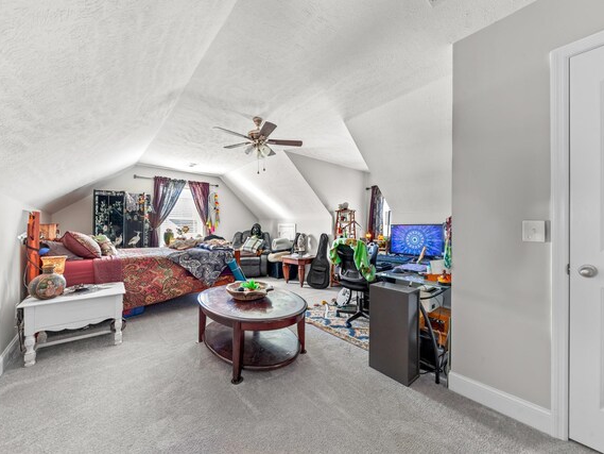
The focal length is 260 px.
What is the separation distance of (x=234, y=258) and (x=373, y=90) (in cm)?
284

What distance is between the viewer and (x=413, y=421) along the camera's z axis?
150cm

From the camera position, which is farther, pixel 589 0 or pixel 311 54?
pixel 311 54

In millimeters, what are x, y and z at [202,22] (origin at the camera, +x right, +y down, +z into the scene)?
(-581, -1198, 1563)

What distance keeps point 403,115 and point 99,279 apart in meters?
3.71

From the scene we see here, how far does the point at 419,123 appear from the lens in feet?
9.08

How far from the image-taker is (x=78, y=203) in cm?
511

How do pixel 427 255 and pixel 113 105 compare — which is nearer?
pixel 113 105

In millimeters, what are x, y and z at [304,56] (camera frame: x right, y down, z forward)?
(23, -1303, 2010)

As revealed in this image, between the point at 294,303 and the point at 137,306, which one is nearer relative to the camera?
the point at 294,303

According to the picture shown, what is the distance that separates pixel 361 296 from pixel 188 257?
229 centimetres

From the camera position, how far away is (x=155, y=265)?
331 cm

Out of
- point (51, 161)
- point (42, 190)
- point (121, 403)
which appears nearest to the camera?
point (121, 403)

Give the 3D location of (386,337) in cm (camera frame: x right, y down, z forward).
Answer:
(65, 84, 197)

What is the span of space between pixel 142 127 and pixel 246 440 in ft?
9.91

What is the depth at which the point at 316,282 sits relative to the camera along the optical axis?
4.79 m

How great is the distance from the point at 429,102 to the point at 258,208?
495 cm

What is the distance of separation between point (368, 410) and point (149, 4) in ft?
7.82

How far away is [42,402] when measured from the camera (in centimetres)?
170

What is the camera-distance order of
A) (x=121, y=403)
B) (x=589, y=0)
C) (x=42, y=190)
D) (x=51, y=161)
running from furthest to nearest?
(x=42, y=190) > (x=51, y=161) > (x=121, y=403) > (x=589, y=0)

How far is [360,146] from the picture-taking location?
346 centimetres

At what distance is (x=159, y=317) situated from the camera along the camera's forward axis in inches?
128

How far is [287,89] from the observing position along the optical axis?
98.9 inches
